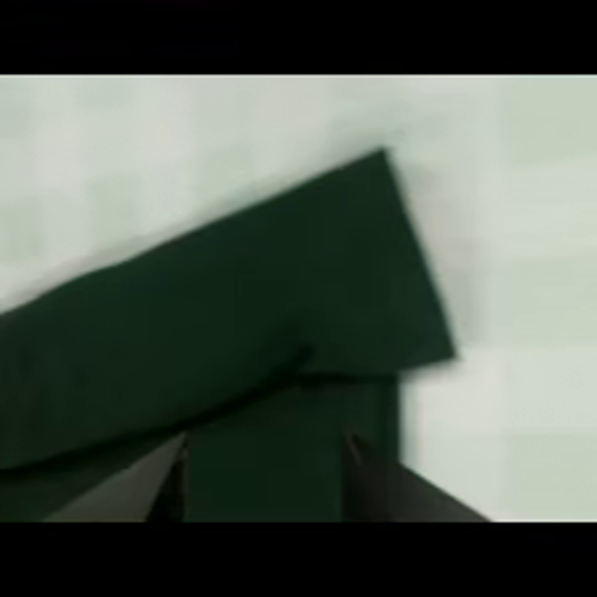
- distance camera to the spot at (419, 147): 11.2 in
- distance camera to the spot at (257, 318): 12.5 in
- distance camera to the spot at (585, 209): 10.1 in
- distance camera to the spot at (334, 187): 12.0 in
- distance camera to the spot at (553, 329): 10.6 in
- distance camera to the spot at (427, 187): 11.2 in
